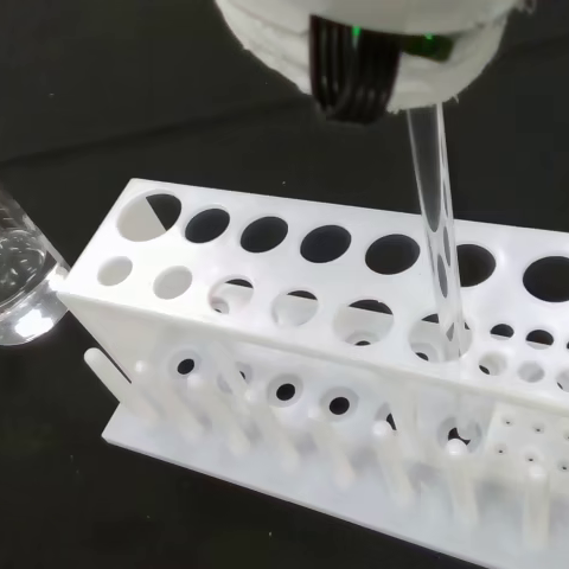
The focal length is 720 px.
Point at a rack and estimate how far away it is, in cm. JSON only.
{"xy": [359, 357], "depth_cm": 25.6}
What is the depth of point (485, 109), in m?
0.443
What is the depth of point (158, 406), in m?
0.350
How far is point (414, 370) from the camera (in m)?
0.248
